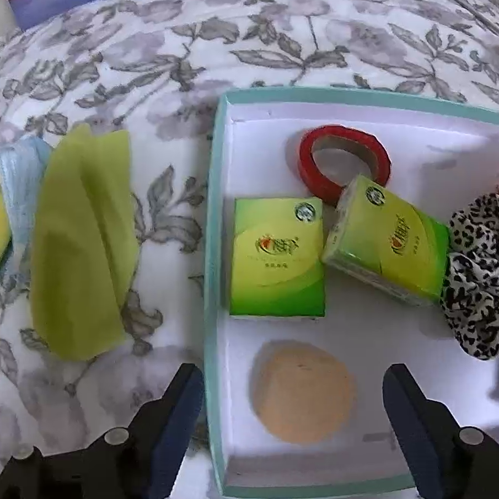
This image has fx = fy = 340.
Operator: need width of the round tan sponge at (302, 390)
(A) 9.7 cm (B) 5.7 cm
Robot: B
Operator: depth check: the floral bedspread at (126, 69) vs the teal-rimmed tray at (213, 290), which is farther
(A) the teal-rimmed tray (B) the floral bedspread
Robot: B
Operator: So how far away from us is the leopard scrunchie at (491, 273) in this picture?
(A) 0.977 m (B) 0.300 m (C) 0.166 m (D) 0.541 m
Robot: C
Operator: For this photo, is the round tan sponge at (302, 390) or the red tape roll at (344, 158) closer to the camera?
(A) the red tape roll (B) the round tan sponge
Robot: B
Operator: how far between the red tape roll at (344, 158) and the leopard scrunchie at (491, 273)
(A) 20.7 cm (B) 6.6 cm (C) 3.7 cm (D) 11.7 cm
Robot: D
